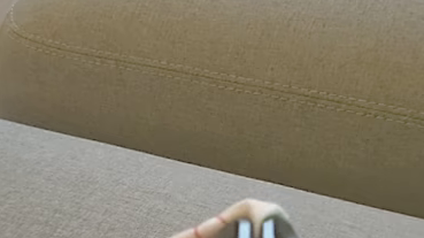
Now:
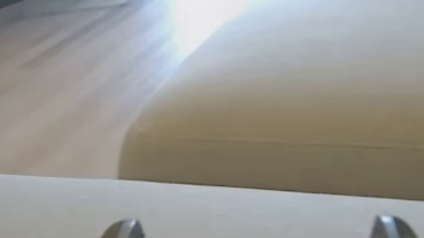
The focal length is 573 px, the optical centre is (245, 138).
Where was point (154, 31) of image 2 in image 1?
out of view
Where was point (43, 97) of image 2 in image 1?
out of view
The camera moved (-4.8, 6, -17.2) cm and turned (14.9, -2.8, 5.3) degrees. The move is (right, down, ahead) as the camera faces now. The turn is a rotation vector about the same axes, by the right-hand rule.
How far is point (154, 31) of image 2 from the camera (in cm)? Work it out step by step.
In image 1: out of view, so can't triangulate
Estimated depth ≈ 200.6 cm
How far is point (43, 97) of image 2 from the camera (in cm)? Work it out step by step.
In image 1: out of view, so can't triangulate
Estimated depth ≈ 164.8 cm
